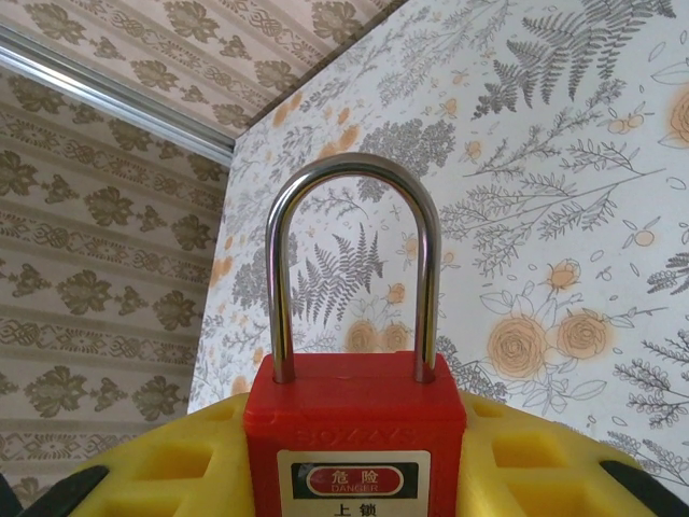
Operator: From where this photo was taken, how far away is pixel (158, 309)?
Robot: Depth: 0.687 meters.
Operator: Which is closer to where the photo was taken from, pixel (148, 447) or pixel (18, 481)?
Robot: Going with pixel (148, 447).
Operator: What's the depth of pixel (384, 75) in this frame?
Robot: It's 0.468 meters away.
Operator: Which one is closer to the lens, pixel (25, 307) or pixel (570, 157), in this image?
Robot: Pixel (570, 157) is closer.
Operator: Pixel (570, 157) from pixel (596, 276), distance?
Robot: That's roughly 0.085 meters.
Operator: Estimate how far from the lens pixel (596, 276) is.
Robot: The camera is 0.249 meters from pixel (596, 276).
